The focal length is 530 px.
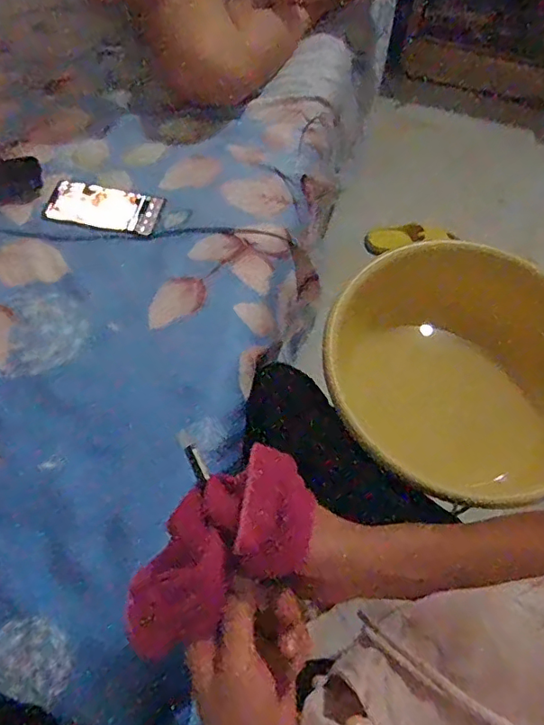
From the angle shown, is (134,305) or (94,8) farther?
(94,8)

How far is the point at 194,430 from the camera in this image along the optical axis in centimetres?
64.4

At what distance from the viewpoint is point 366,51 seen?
3.521 feet

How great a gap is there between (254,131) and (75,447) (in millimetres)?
561

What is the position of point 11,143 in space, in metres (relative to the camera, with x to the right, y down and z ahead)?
(-0.406, -0.344, 0.826)

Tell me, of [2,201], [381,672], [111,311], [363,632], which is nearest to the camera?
[381,672]

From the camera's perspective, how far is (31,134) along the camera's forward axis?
0.83m

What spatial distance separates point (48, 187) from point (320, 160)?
0.43 meters

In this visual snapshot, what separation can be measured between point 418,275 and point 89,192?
0.49 metres

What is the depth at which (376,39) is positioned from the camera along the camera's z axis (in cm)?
106.7

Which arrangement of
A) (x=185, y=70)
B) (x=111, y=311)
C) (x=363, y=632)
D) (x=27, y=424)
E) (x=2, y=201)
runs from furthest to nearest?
(x=185, y=70)
(x=2, y=201)
(x=111, y=311)
(x=27, y=424)
(x=363, y=632)

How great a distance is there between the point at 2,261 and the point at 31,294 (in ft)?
0.24

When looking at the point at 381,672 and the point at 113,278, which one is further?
the point at 113,278

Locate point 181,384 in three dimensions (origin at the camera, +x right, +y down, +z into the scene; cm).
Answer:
(-11.2, 2.6, 66.6)

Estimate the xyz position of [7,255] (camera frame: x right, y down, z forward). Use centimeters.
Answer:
(-35.7, -14.7, 72.3)

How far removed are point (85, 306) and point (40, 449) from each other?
0.19 metres

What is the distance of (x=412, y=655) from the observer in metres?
0.34

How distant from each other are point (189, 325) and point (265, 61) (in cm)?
52.2

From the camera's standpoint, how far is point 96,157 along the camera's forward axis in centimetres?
82.1

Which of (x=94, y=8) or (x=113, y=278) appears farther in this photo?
(x=94, y=8)

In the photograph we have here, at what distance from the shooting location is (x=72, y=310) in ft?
2.26

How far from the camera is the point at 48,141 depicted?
2.725 ft

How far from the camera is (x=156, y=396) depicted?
658 millimetres
